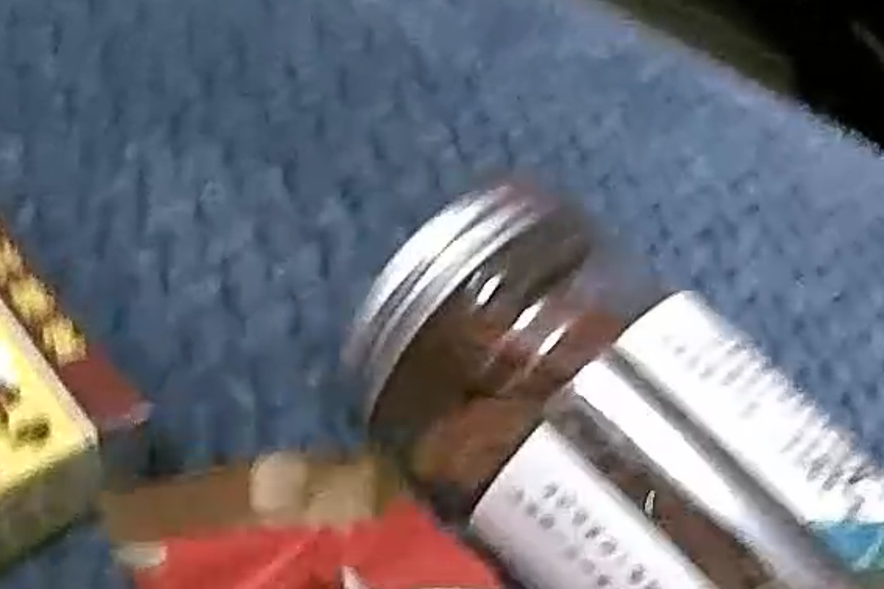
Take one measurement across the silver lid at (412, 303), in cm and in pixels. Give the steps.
Physical span ≈ 4.5 cm
Endpoints: (347, 374), (522, 185)
Span in the image = √((522 − 347)² + (374 − 185)²) = 258 px
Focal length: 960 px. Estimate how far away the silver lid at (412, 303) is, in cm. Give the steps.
Distance from the camera = focal length × physical span / span in the image = 960 × 4.5 / 258 = 16.7 cm
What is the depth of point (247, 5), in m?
0.26
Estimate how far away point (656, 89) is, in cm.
29.3
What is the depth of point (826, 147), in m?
0.30
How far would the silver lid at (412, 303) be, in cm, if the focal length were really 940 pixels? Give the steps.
Distance from the camera = focal length × physical span / span in the image = 940 × 4.5 / 258 = 16.4 cm
